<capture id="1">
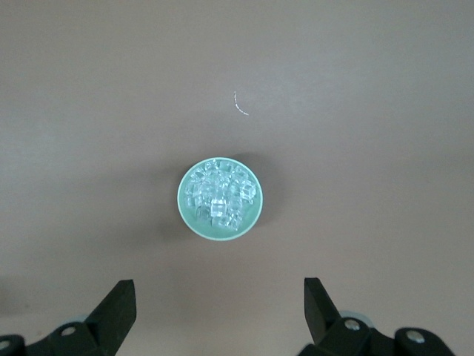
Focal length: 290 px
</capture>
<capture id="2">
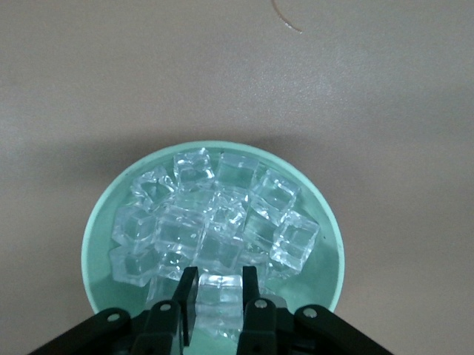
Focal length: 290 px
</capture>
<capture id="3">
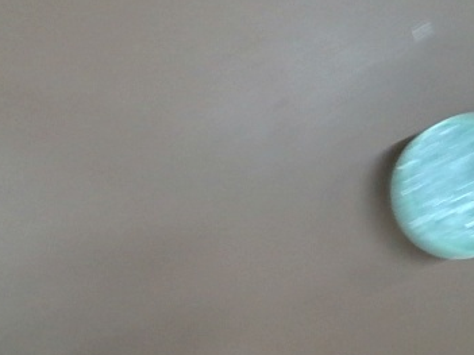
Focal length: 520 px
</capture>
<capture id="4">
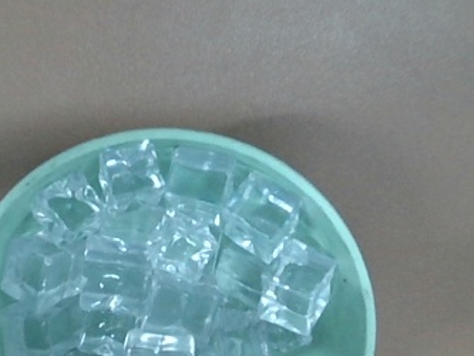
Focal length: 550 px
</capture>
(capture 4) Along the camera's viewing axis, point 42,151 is 21.8 cm out.
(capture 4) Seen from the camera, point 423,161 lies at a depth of 22.5 cm.
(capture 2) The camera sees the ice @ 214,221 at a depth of 16.3 cm.
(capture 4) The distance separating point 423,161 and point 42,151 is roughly 15.3 cm.
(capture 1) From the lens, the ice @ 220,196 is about 47.5 cm away.
